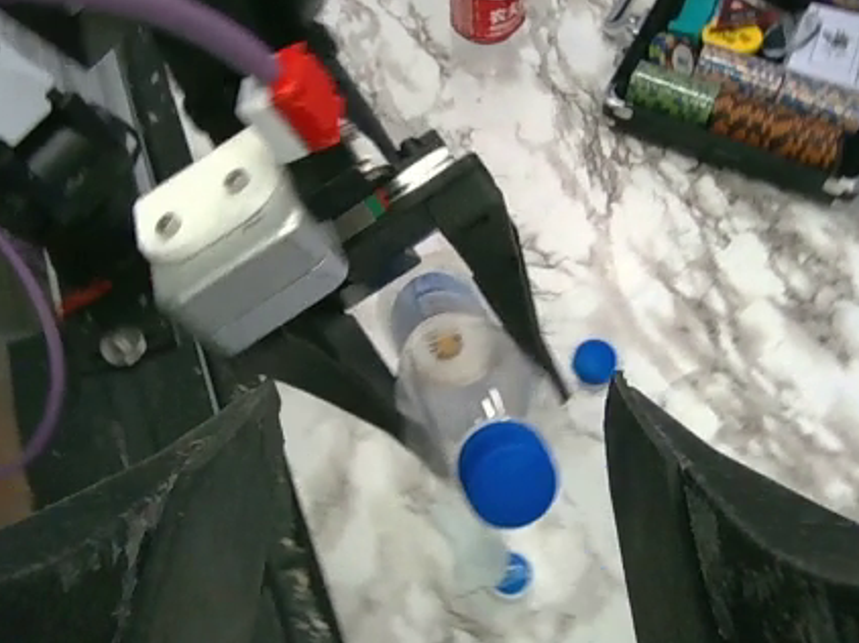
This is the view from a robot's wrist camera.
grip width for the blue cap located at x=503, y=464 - 2.8 centimetres
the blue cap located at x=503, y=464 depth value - 24.4 centimetres
